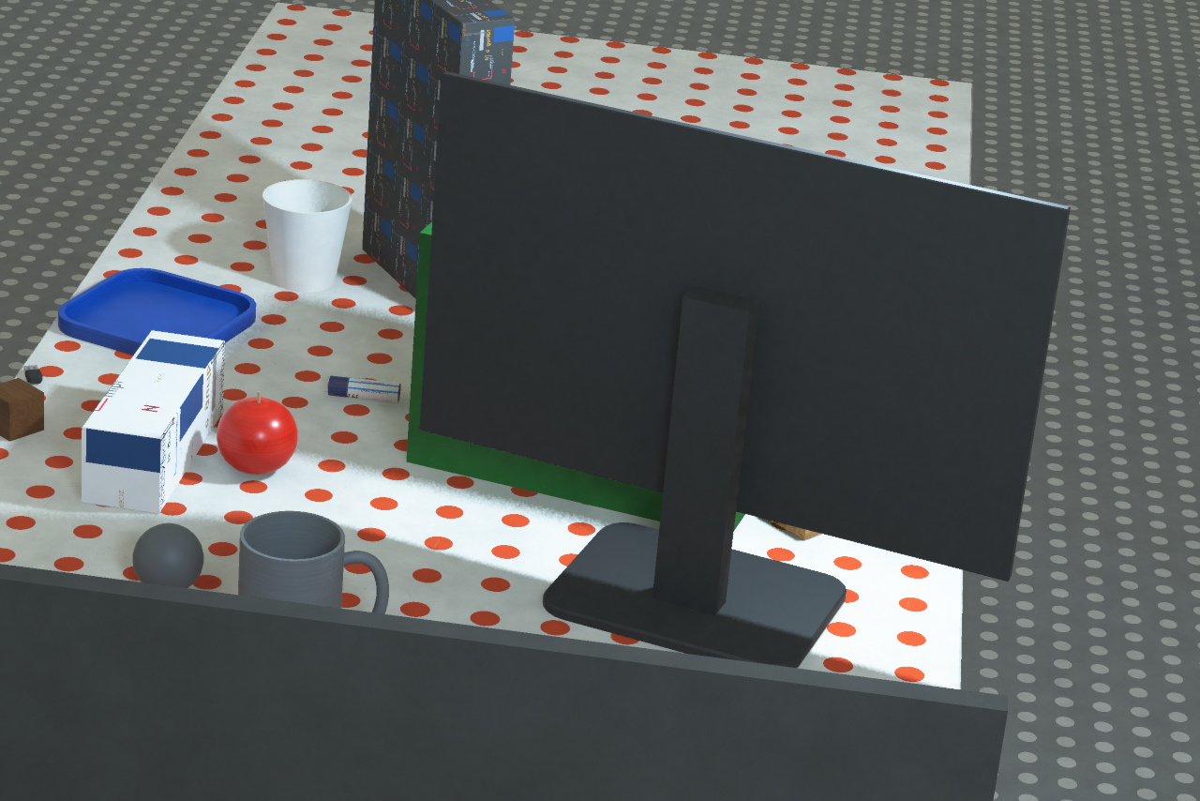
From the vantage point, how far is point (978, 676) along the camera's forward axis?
4071mm

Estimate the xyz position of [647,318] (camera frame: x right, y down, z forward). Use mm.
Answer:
(38, -65, 2394)

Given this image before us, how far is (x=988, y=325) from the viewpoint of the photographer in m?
2.285

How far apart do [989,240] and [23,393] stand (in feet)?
2.927

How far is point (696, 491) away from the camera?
240.7 cm

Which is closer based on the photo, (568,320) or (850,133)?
(568,320)

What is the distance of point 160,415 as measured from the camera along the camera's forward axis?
2550 millimetres

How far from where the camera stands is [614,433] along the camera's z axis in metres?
2.447

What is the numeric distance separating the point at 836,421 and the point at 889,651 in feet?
0.670

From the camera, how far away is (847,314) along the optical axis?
2327 millimetres

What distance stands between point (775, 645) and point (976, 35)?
14.075ft

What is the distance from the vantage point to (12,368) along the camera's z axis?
4679 mm

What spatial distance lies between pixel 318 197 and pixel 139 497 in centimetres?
55.7

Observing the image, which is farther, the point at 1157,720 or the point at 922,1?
the point at 922,1

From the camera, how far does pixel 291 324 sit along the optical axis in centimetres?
290.7

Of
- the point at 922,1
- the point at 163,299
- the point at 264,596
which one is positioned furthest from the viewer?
the point at 922,1

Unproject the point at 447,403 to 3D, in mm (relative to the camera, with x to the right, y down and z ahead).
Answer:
(-126, 3, 2497)
